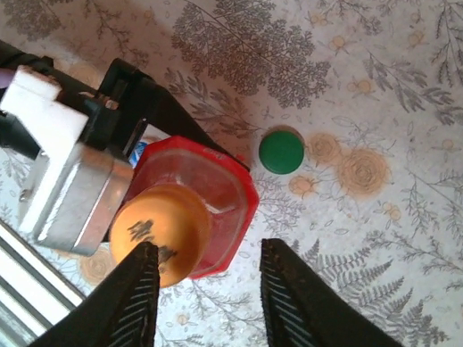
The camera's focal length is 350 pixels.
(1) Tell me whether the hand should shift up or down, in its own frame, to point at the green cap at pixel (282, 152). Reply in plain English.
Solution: For pointing at the green cap at pixel (282, 152), the required vertical shift in gripper coordinates is down.
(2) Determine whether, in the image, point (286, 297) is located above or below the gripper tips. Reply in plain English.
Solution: In the image, point (286, 297) is below the gripper tips.
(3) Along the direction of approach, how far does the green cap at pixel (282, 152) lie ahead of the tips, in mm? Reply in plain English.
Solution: Ignoring sideways offset, the green cap at pixel (282, 152) is ahead of the fingertips along the tool axis by 205 mm.
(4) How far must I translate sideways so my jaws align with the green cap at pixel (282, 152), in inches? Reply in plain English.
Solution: Laterally, the green cap at pixel (282, 152) lies away from the gripper tips by 2.7 in to the right.
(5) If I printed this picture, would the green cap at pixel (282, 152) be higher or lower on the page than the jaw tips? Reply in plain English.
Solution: The green cap at pixel (282, 152) is higher in the picture.
